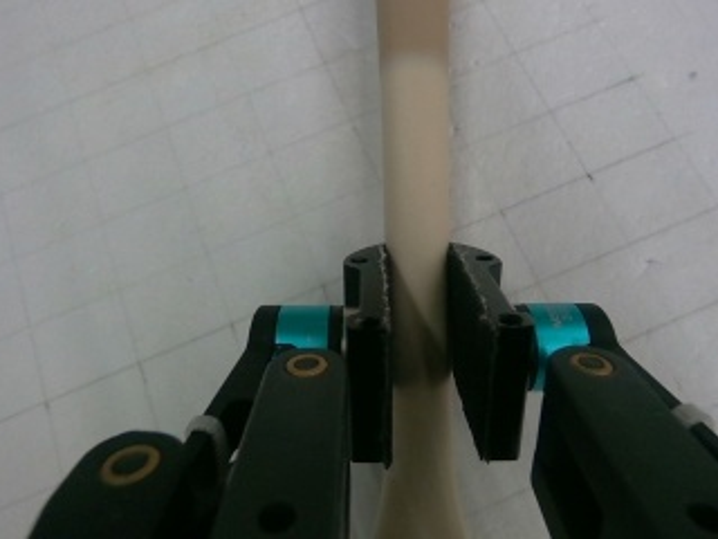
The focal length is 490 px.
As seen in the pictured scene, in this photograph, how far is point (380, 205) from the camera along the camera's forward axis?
12.3 cm

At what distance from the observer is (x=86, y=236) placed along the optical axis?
0.420ft

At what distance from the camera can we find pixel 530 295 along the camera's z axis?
0.372ft

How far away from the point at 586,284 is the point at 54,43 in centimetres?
16.3

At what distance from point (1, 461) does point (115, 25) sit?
0.399ft

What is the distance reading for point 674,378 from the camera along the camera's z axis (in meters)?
0.106

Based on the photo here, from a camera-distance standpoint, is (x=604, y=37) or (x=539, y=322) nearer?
(x=539, y=322)

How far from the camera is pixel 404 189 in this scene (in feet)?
0.310

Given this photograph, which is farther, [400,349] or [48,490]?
[48,490]

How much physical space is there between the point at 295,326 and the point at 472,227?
0.191 feet

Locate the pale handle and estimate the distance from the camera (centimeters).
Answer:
[416, 169], 9.4 centimeters

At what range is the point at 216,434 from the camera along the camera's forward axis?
0.206ft

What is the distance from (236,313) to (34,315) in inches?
2.07

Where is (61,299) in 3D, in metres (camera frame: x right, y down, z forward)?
(-0.075, 0.008, 0.124)

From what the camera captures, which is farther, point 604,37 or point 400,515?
point 604,37

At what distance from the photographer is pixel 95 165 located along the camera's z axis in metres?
0.133

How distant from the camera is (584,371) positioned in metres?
0.064

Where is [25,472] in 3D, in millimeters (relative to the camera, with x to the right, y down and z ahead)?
(-77, 47, 114)
